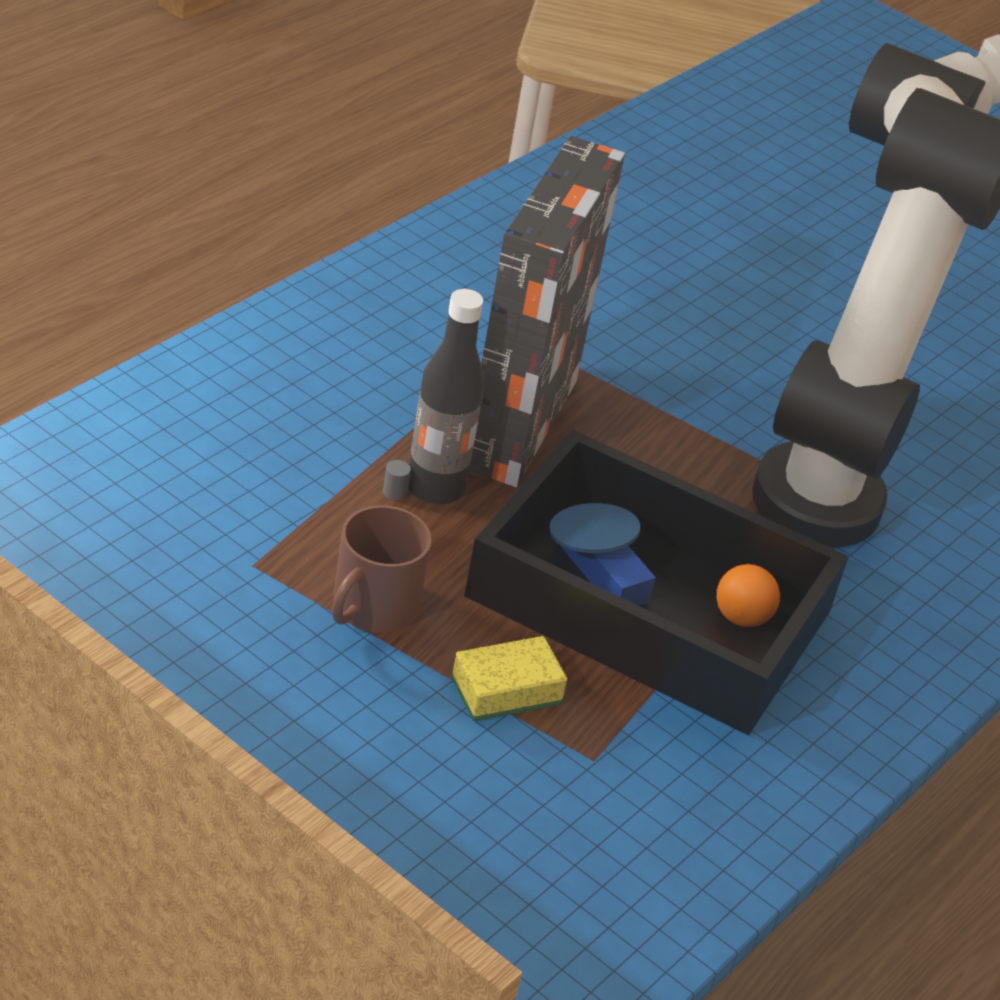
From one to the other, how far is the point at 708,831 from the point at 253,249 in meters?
1.89

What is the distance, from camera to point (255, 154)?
3.77 m

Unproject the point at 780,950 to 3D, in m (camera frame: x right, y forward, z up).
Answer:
(0.337, 2.651, -0.542)

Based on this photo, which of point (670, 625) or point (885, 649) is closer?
point (670, 625)

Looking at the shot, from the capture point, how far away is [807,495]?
87.09 inches

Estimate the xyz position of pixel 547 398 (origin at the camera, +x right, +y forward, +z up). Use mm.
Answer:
(48, 2217, 102)

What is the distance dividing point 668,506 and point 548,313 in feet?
0.76

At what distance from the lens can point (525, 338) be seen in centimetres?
210.1

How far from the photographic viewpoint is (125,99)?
3.85m

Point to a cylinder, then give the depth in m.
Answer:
(396,480), 2.159 m

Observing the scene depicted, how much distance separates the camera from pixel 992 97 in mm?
2370

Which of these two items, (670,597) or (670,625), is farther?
(670,597)

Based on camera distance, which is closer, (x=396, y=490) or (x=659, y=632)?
(x=659, y=632)

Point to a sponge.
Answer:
(509,678)

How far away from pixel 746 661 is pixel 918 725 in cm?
19.7

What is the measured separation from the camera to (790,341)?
2.47 metres

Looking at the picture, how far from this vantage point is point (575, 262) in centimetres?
210.8

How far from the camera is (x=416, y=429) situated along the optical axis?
7.036 ft

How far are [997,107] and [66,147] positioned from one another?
159.2cm
